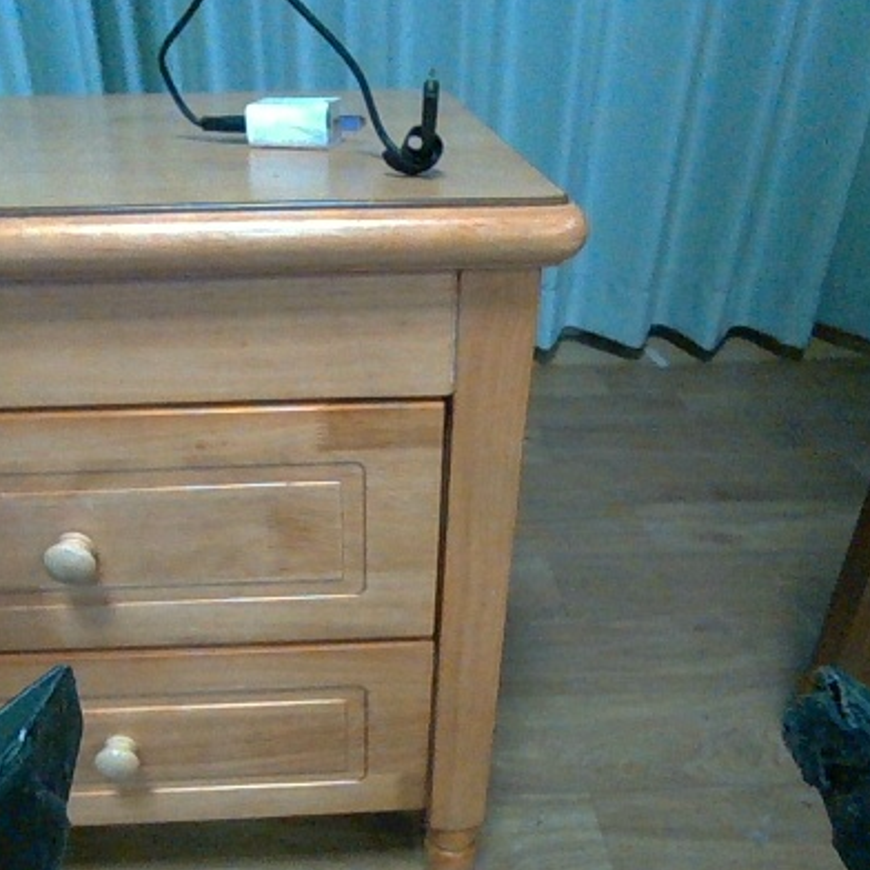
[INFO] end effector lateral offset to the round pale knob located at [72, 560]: left 0.146 meters
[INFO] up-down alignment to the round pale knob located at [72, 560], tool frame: down 0.176 meters
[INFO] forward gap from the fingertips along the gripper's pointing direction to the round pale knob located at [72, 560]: 0.282 meters
